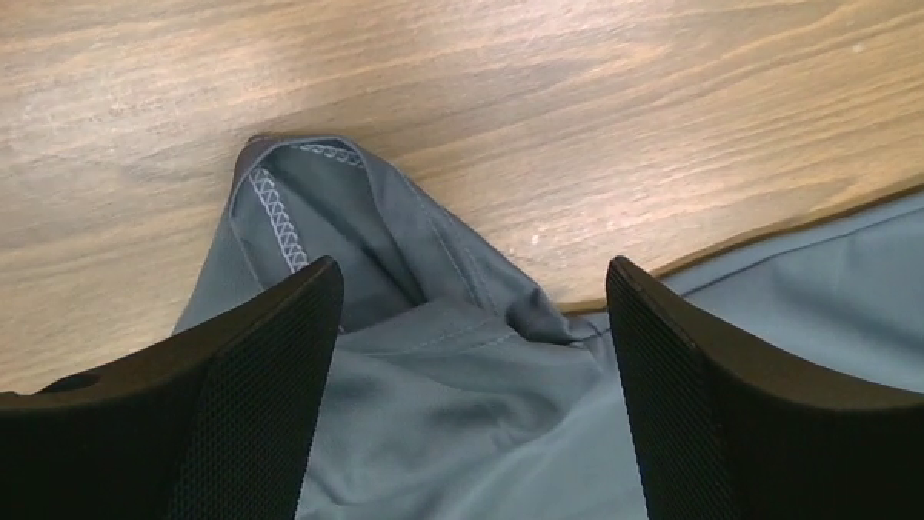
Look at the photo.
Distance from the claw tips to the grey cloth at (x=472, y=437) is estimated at 11 cm.
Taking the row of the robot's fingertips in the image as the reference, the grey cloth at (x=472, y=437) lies below it.
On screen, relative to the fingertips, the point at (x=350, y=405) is lower.
